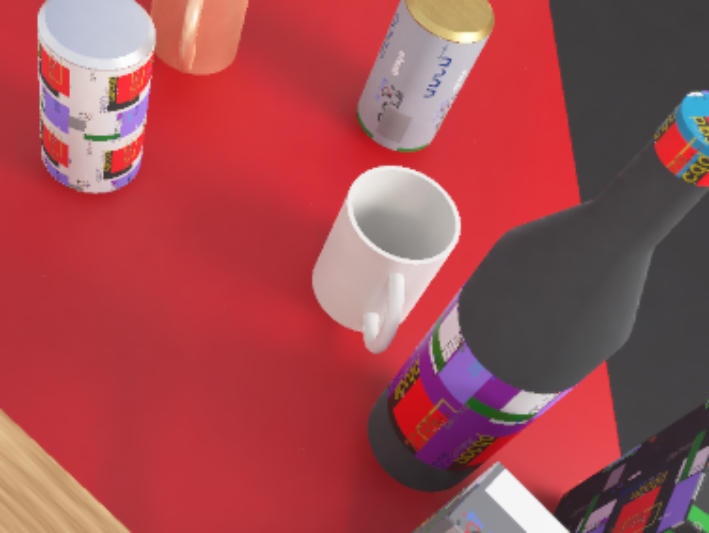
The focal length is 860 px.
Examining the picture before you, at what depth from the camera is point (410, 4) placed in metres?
0.595

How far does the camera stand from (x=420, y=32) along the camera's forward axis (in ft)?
1.951

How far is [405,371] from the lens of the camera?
49.5 cm

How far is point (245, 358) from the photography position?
21.64 inches

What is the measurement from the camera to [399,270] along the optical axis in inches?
20.62

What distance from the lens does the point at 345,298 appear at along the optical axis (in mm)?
563

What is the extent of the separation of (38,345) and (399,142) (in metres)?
0.310

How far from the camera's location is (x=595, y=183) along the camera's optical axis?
5.757 ft

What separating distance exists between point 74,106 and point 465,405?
28.7cm

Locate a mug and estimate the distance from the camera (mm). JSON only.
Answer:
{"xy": [395, 226], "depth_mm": 602}

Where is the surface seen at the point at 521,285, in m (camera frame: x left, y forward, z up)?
(-0.074, 0.383, -0.009)

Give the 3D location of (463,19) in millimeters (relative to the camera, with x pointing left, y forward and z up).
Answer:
(-73, 600, 165)

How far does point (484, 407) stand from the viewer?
436 millimetres

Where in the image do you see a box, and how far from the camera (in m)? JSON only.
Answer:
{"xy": [687, 500], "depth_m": 0.383}
